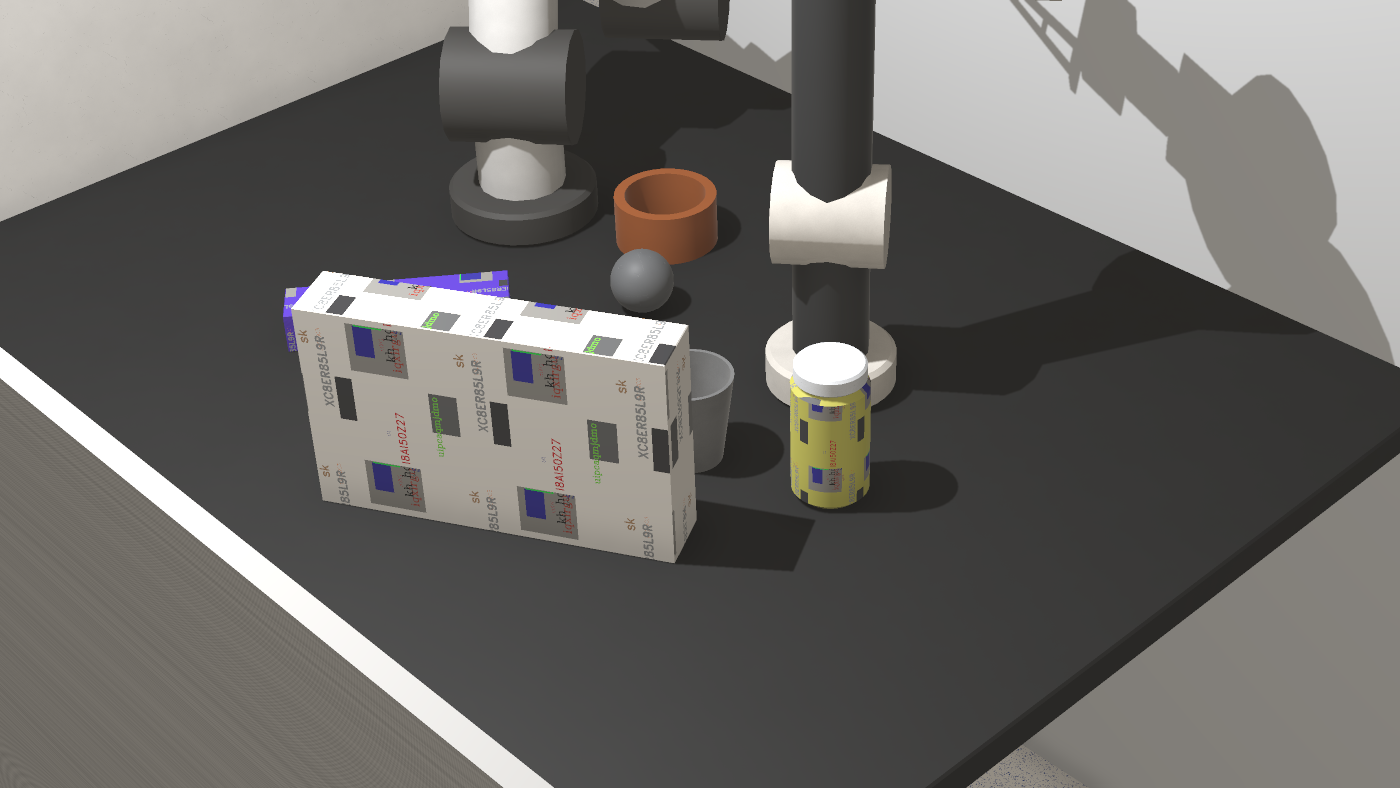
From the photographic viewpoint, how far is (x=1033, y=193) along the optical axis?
221.1 cm

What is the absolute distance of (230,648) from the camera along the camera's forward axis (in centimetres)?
145.3

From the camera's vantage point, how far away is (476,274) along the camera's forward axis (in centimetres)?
195.2

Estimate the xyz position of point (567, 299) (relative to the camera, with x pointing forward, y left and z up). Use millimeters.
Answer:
(1983, 120, 86)

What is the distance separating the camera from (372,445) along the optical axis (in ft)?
5.58

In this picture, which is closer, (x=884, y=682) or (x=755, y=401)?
(x=884, y=682)

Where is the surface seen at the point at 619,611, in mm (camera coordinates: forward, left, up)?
(1629, 60, -162)

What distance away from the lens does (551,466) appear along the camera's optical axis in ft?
5.43

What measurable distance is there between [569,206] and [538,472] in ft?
1.50

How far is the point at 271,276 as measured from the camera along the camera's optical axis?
2.03 metres

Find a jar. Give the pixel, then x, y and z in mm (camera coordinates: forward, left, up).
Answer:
[830, 425], at (1667, -99, -24)

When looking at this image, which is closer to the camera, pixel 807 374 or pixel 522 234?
pixel 807 374

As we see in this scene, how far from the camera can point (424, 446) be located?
5.521 feet

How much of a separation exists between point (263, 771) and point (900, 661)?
1.492 ft

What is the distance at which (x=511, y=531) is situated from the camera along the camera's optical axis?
5.596ft

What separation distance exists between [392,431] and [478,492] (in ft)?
0.27

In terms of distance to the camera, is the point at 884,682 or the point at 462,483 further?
the point at 462,483

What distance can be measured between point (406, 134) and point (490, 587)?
2.420 feet

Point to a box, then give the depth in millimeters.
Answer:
(500, 413), 1640 millimeters
